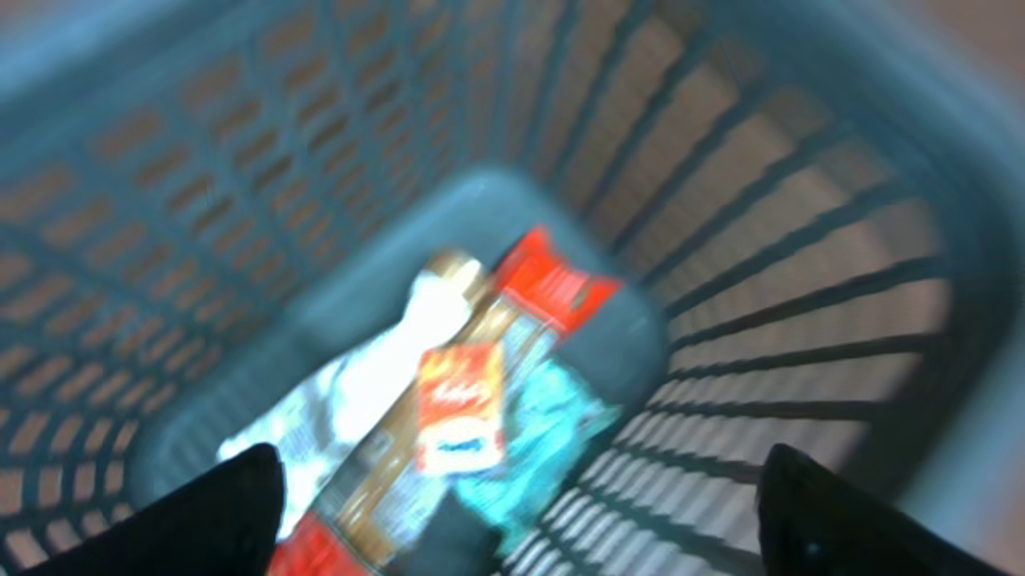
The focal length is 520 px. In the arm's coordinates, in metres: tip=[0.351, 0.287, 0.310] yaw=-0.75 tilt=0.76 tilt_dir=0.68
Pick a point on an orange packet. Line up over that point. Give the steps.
Orange packet: pixel (460, 442)
Spot straight below the gripper: (462, 456)
Offset right in the picture ≈ -0.002 m
Offset up in the picture ≈ 0.008 m
Picture right, in the arm's axes = (cos(yaw), sin(yaw)) = (cos(-0.75), sin(-0.75)) = (0.732, -0.682)
Picture up, in the arm's axes = (-sin(yaw), cos(yaw)) = (0.682, 0.732)
Move = offset right × picture right + offset up × picture up = -0.002 × (0.732, -0.682) + 0.008 × (0.682, 0.732) = (0.004, 0.007) m
Goal = tip + move = (0.351, 0.287) + (0.004, 0.007) = (0.355, 0.294) m
Length of the move = √(0.004² + 0.007²) = 0.008 m
Lined up before moving (within 0.02 m)? 0.008 < 0.02, so yes
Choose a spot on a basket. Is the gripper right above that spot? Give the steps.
Basket: pixel (258, 146)
Spot straight below the gripper: (462, 456)
Offset right in the picture ≈ -0.104 m
Offset up in the picture ≈ 0.137 m
Picture right, in the arm's axes = (cos(yaw), sin(yaw)) = (cos(-0.75), sin(-0.75)) = (0.732, -0.682)
Picture up, in the arm's axes = (-sin(yaw), cos(yaw)) = (0.682, 0.732)
Move = offset right × picture right + offset up × picture up = -0.104 × (0.732, -0.682) + 0.137 × (0.682, 0.732) = (0.017, 0.171) m
Goal = tip + move = (0.351, 0.287) + (0.017, 0.171) = (0.368, 0.458) m
Length of the move = √(0.017² + 0.171²) = 0.172 m
Lined up (within 0.02 m)? 0.172 ≥ 0.02, so no
